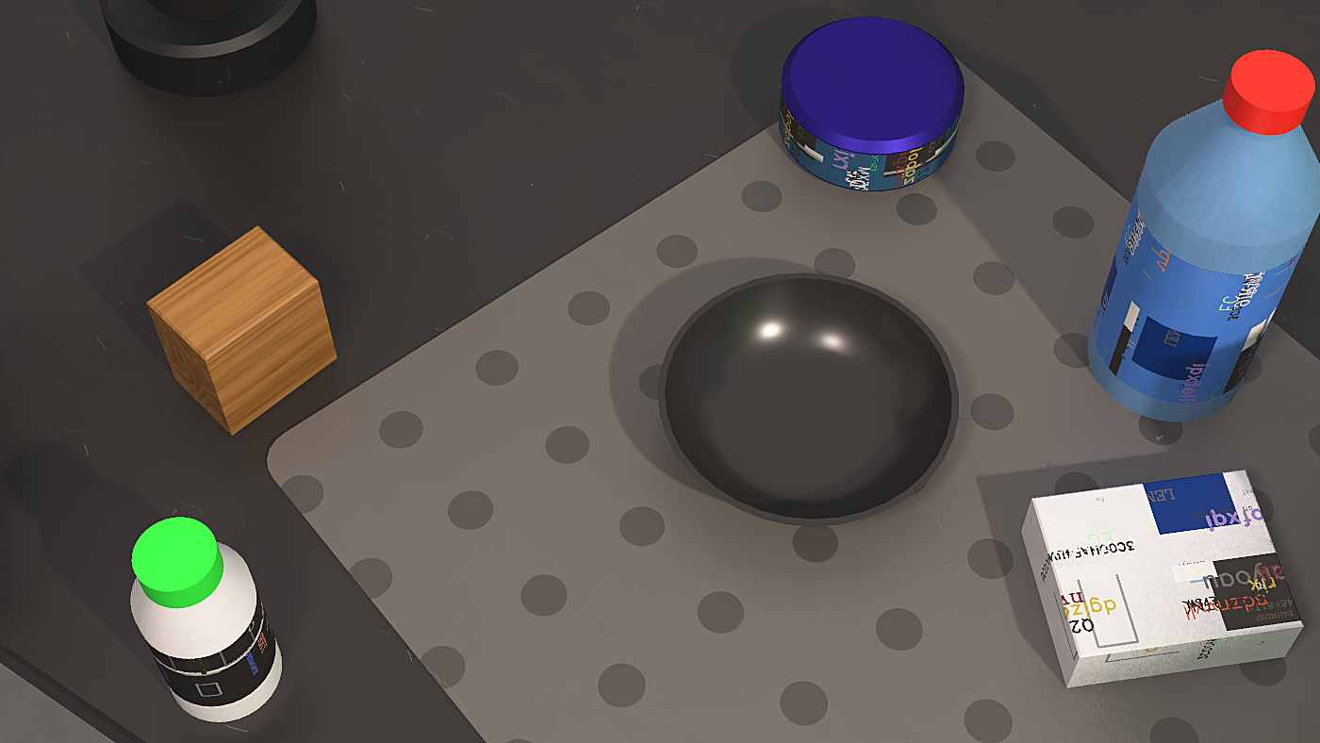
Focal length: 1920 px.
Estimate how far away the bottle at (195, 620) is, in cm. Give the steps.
Real size ≈ 4.3 cm
Edge pixels: (145, 641), (259, 596)
Size in pixels = √((259 − 145)² + (641 − 596)²) = 123 px
Distance = focal length × real size ÷ size in pixels = 1920 × 4.3 ÷ 123 = 67.1 cm
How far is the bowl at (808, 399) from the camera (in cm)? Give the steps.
Real size ≈ 12.4 cm
Edge pixels: (662, 365), (954, 433)
Size in pixels = √((954 − 662)² + (433 − 365)²) = 300 px
Distance = focal length × real size ÷ size in pixels = 1920 × 12.4 ÷ 300 = 79.4 cm
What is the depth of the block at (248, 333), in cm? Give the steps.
Real size ≈ 6.8 cm
Edge pixels: (198, 265), (291, 390)
Size in pixels = √((291 − 198)² + (390 − 265)²) = 156 px
Distance = focal length × real size ÷ size in pixels = 1920 × 6.8 ÷ 156 = 83.7 cm
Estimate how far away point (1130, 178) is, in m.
0.90
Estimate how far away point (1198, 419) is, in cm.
82.5
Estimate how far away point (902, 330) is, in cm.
82.2
